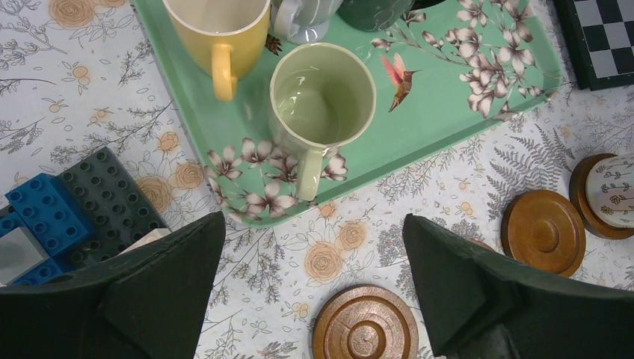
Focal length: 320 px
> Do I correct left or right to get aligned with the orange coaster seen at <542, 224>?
Right
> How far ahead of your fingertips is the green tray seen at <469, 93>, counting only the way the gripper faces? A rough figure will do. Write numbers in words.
Twenty-five centimetres
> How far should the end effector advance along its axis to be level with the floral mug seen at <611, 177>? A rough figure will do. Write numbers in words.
Sixteen centimetres
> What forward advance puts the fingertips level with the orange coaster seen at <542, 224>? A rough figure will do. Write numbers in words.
Thirteen centimetres
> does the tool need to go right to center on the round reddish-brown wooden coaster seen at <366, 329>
Yes
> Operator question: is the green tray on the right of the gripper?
Yes
